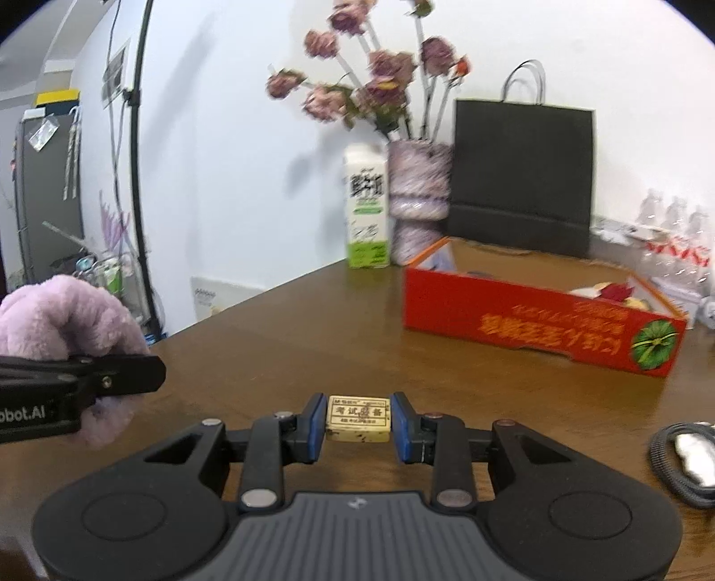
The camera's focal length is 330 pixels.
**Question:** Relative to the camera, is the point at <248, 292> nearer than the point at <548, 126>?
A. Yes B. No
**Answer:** B

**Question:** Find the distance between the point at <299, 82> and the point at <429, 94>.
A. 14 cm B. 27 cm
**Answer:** B

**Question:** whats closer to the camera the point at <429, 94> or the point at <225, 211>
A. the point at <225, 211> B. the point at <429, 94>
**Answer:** B

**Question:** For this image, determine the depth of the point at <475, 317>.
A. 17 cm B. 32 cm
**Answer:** B

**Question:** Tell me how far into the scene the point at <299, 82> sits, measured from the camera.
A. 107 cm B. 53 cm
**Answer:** B

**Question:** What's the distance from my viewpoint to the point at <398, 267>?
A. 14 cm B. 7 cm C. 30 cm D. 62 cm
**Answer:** D

